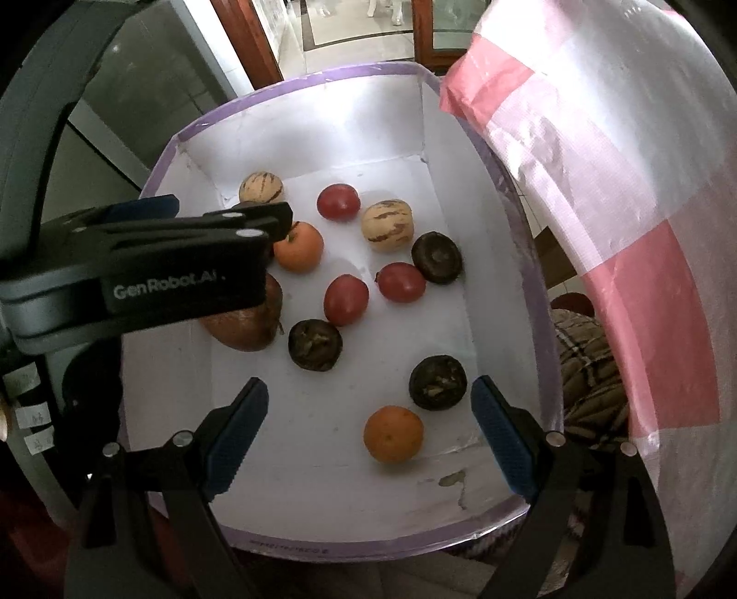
how far between the point at (431,434) and the passion fruit at (437,382)
Answer:
44 mm
checking depth order, the point at (451,323) or the passion fruit at (437,382) nearer the camera?
Answer:
the passion fruit at (437,382)
For the point at (227,316) and the point at (348,397), which is farther from the camera?
Answer:
the point at (348,397)
Tell me if the point at (366,231) is beyond 400 mm from the camera.
Answer:
no
For the log: distance between the point at (411,126) and the point at (366,231)?
Answer:
121 mm
In the actual world, the point at (227,316) is how far from the point at (348,397)?
Answer:
106 mm
Using depth, how far is the point at (252,120) from the point at (451,323)?
Answer:
249 mm
What depth would a depth sensor at the camera report for the point at (411,126)?
Answer:
228 mm
